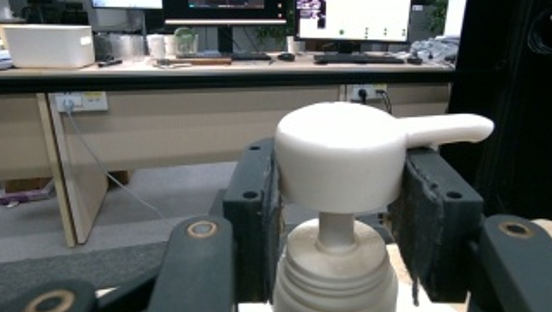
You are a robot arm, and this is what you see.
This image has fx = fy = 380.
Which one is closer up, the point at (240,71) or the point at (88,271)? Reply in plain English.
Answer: The point at (240,71).
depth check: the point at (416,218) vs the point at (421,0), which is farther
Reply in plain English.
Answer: Probably the point at (421,0).
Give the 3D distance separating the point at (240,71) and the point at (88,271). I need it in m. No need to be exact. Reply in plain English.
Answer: About 1.0 meters, straight-line.
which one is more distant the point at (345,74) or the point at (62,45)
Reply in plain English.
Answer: That would be the point at (62,45).
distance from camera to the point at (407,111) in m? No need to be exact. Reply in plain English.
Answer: Somewhere near 1.8 meters.
